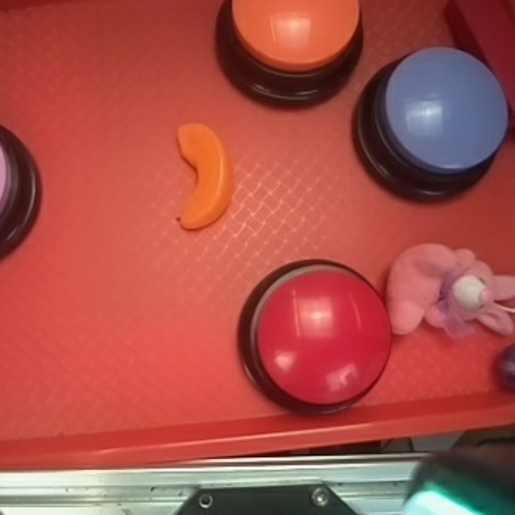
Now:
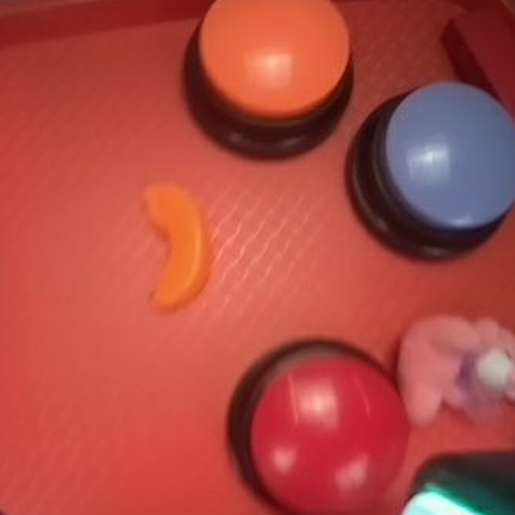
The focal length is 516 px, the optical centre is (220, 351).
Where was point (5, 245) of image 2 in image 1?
[57, 169]
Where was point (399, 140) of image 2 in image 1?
[398, 95]
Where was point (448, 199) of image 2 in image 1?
[440, 149]
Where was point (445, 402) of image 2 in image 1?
[426, 320]
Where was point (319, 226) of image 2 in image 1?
[327, 167]
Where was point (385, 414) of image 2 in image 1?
[372, 325]
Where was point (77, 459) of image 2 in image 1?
[108, 354]
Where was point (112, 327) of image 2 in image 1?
[145, 244]
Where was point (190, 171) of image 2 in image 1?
[218, 115]
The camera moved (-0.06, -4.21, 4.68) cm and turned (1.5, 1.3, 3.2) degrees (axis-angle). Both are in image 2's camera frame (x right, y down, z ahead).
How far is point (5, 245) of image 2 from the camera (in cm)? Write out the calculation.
Same point in image 1: (57, 169)
Lens distortion: small
Corrected for the turn = (57, 169) rotated by (-1.5, -1.3, -3.2) degrees = (36, 192)
Disparity in y = 192 - 245 = -53 px
Pixels from centre = 192 - 351 = -159 px
Depth = (focal length × move down - pixels from centre × move ahead) / disparity = (516 × (-4.21) - (-159) × 4.68) / (-53) = (-2172.36 - (-744.12)) / (-53) = -1428.24 / (-53) = 26.9 cm
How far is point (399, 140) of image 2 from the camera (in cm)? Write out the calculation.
Same point in image 1: (398, 95)
Lens distortion: too large to triangulate
Depth by eye ≈ 23.7 cm
